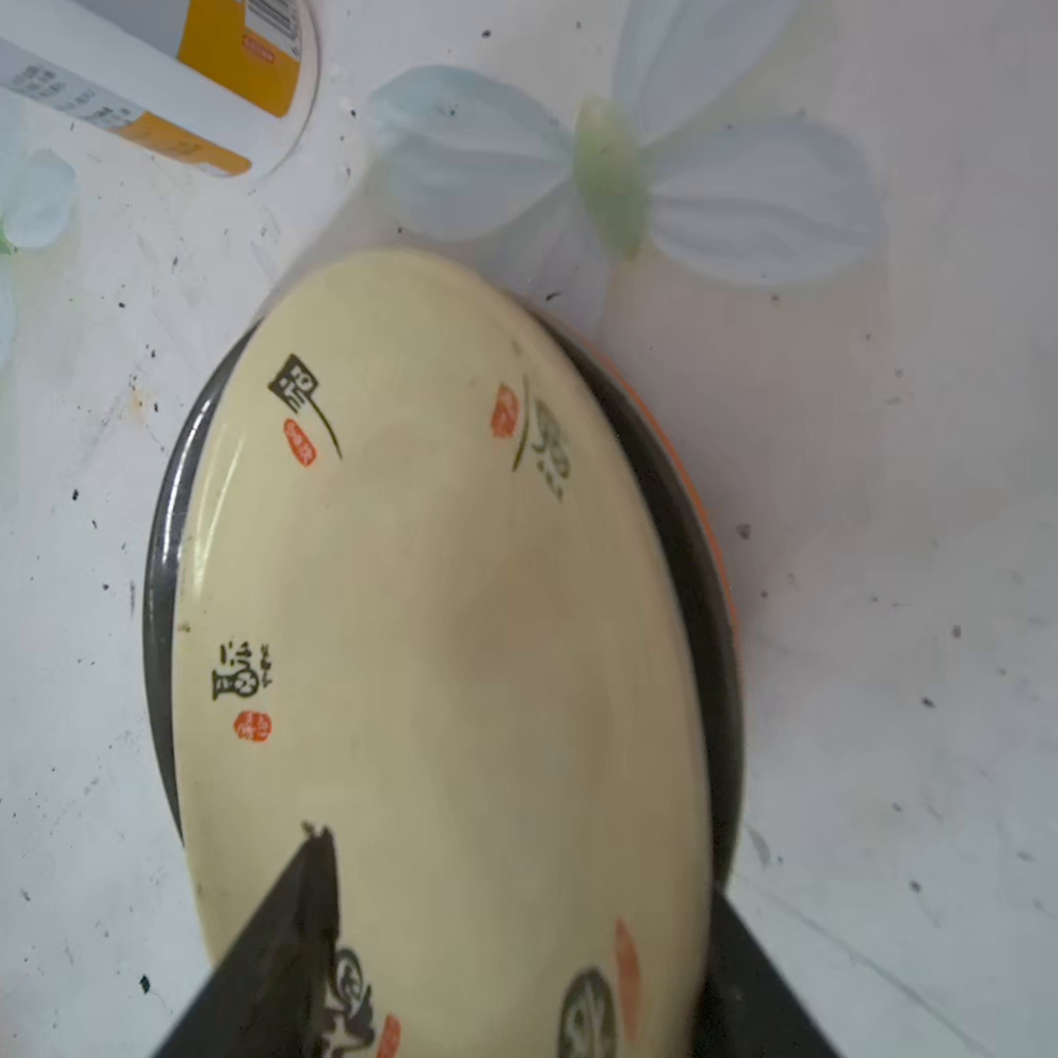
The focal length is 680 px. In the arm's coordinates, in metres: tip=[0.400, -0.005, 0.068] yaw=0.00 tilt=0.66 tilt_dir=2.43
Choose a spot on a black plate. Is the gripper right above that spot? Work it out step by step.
Black plate: pixel (165, 578)
Where the gripper would land: (619, 726)
Offset right in the picture ≈ -0.111 m
Offset up in the picture ≈ 0.024 m
Picture right, in the arm's axes = (cos(yaw), sin(yaw)) = (cos(0.00), sin(0.00)) = (1.000, 0.000)
Picture up, in the arm's axes = (-sin(yaw), cos(yaw)) = (0.000, 1.000)
Move = offset right × picture right + offset up × picture up = -0.111 × (1.000, 0.000) + 0.024 × (0.000, 1.000) = (-0.111, 0.024) m
New position = tip + move = (0.400, -0.005) + (-0.111, 0.024) = (0.289, 0.019) m
Length of the move = √((-0.111)² + 0.024²) = 0.114 m
Lined up (within 0.02 m)? 0.114 ≥ 0.02, so no
